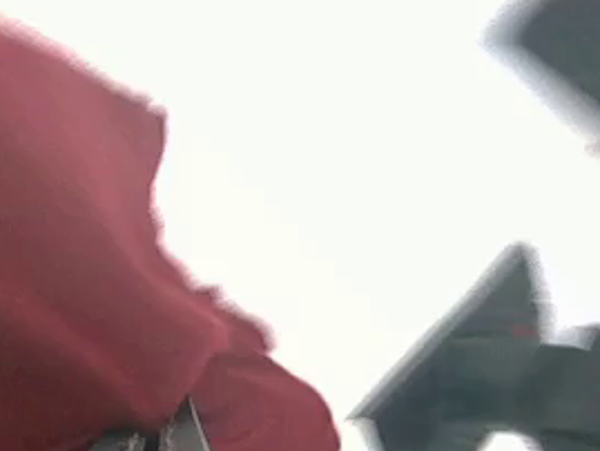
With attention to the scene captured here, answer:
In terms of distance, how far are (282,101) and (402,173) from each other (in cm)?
11.6

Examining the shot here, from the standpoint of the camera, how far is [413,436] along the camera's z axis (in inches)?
23.27

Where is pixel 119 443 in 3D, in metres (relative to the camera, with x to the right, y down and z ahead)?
(-0.024, 0.028, 0.110)

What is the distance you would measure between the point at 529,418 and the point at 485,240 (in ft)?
0.512

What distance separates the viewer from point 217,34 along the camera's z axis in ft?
1.434

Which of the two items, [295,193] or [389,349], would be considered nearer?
[295,193]

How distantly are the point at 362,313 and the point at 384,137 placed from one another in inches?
4.23

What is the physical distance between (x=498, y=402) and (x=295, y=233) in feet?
0.578

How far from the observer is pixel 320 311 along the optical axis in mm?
515

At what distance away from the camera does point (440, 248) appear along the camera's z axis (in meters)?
0.601

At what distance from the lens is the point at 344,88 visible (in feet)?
1.682

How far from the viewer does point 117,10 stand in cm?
39.2

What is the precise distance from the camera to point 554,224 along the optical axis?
715mm

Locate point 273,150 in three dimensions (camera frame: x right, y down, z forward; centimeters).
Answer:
(-1.5, -3.9, 47.4)

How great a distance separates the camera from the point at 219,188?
447mm

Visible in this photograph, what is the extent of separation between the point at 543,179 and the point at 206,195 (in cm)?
34.0

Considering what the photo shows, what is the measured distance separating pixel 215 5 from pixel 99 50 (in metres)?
0.074

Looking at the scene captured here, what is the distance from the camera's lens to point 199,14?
1.402 feet

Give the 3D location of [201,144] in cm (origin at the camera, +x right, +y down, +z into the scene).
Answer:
(-4.9, -4.0, 43.5)
